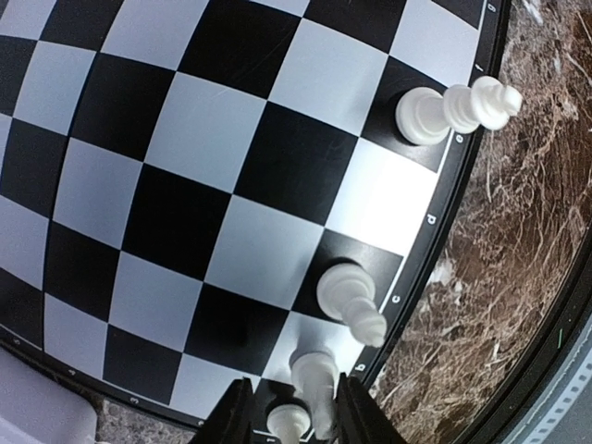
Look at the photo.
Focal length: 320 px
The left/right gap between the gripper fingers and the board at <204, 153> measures 2.9 centimetres left.
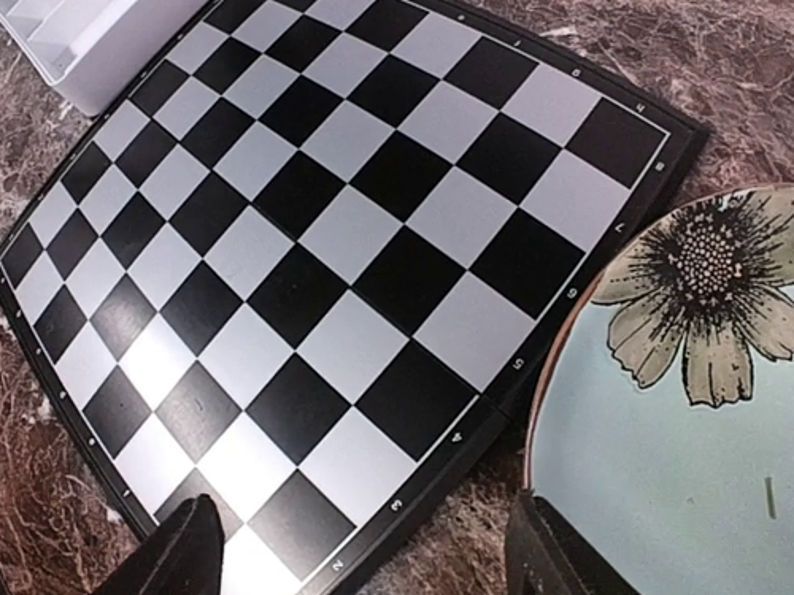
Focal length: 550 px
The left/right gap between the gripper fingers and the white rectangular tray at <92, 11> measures 20.9 centimetres left.
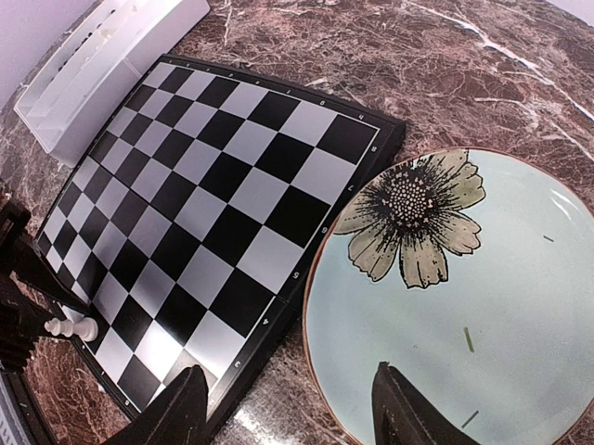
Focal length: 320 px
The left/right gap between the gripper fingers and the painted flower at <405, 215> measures 7.0 centimetres right.
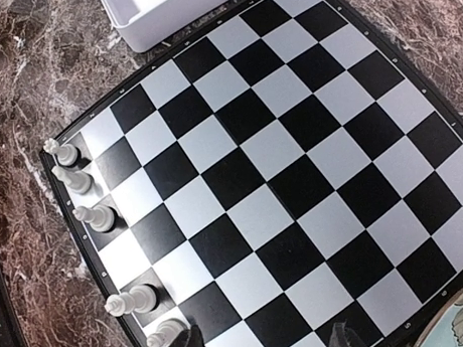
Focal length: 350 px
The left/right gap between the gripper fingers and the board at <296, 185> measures 1.9 centimetres right.
